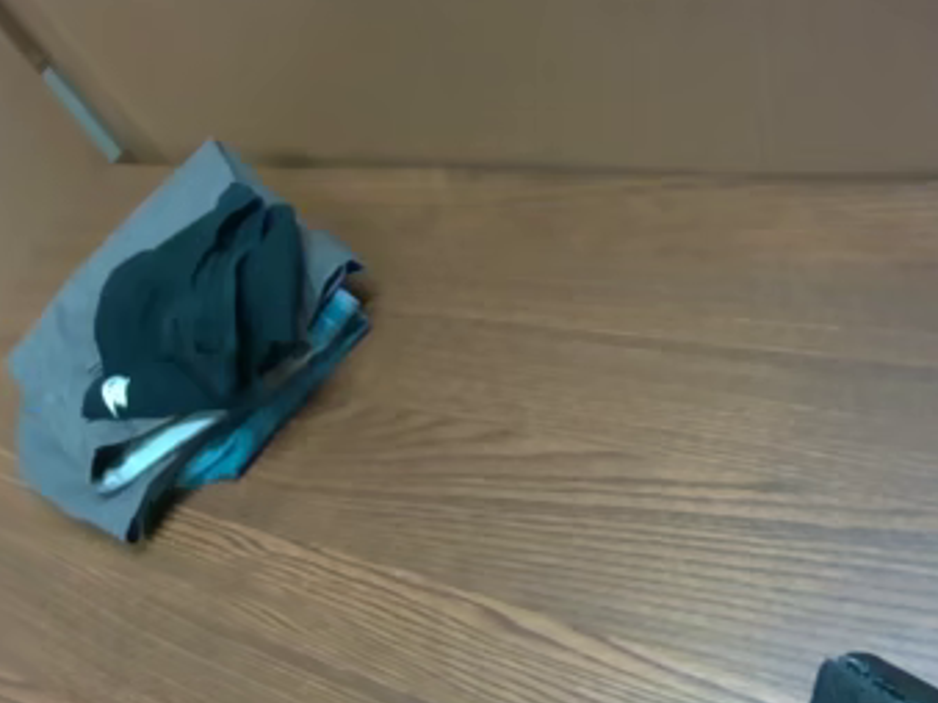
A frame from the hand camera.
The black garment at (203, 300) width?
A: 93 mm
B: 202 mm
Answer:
B
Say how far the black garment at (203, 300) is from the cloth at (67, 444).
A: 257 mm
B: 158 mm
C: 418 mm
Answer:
B
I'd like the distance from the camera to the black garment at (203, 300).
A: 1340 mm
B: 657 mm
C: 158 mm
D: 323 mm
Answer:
B
